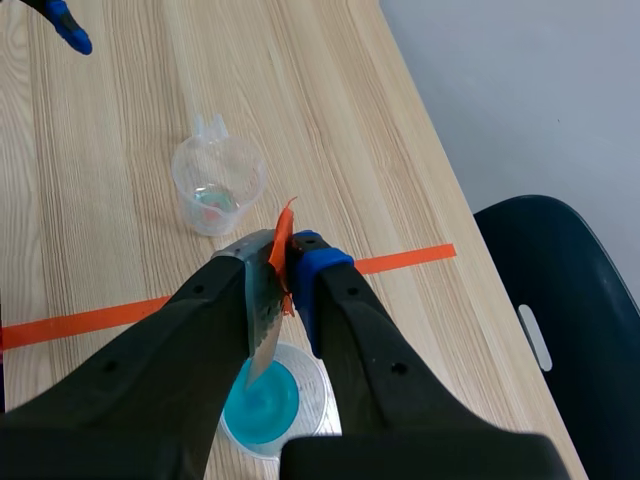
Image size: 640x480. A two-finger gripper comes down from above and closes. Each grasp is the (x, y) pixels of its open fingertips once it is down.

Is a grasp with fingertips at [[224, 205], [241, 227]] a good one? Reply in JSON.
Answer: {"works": true}

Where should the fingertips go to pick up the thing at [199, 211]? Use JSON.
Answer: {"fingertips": [[160, 195], [191, 177]]}

